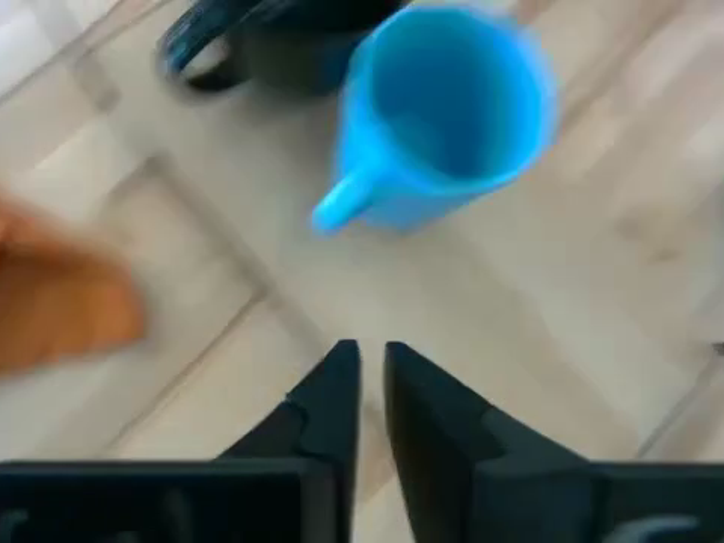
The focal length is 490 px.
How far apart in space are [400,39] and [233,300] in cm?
18.8

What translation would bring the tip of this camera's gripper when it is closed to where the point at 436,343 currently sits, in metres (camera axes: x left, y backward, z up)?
(-0.042, -0.189, -0.023)

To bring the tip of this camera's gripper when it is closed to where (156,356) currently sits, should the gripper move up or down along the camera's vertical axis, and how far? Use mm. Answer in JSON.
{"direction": "down", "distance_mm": 35}

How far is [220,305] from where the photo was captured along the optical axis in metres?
0.317

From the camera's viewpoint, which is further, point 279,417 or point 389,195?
point 389,195

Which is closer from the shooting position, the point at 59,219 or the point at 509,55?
the point at 509,55

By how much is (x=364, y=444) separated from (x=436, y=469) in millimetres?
269

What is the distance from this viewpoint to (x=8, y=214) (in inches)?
11.14

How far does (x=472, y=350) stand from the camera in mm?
303

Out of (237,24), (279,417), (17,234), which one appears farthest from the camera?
(17,234)

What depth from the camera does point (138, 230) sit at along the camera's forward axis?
1.026 feet

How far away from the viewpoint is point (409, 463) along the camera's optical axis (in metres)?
0.082

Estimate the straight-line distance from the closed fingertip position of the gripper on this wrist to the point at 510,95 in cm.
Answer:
18.1

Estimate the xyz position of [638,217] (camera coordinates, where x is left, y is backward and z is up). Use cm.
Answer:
(-21.5, -39.4, 4.2)

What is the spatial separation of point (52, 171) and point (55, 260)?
0.204 ft

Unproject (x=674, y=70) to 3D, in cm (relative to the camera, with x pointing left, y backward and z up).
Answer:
(-26.0, -42.3, 16.7)

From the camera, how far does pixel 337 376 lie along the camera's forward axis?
0.085 m

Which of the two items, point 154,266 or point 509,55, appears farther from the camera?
point 154,266

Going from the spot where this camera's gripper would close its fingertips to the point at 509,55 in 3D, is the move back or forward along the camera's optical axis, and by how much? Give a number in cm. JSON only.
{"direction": "forward", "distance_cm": 12.0}

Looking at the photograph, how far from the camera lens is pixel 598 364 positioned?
0.319 m

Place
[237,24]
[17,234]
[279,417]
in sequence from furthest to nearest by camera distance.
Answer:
[17,234]
[237,24]
[279,417]

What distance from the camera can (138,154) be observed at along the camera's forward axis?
1.049ft

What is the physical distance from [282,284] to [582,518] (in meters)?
0.256

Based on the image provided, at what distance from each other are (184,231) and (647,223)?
0.349m

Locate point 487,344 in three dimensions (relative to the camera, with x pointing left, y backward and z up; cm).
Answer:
(-7.7, -30.5, -4.5)

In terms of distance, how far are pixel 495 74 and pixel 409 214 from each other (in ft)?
0.260

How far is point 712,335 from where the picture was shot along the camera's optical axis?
39.3 cm
